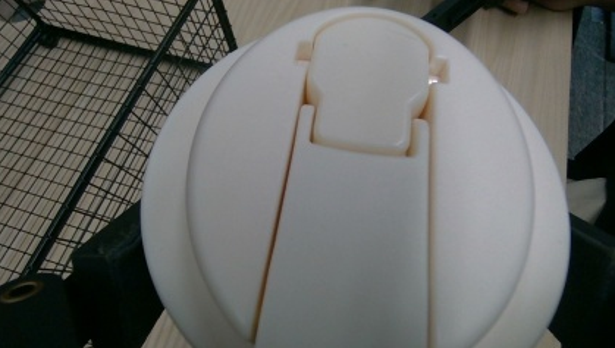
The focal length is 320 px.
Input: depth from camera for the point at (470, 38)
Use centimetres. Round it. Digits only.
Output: 29
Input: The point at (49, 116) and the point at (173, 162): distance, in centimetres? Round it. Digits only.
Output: 28
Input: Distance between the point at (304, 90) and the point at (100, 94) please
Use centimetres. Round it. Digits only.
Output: 28
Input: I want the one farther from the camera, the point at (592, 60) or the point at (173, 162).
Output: point at (592, 60)
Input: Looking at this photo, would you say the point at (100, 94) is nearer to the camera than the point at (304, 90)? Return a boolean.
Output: False
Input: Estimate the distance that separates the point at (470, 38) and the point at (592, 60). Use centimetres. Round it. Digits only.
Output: 106
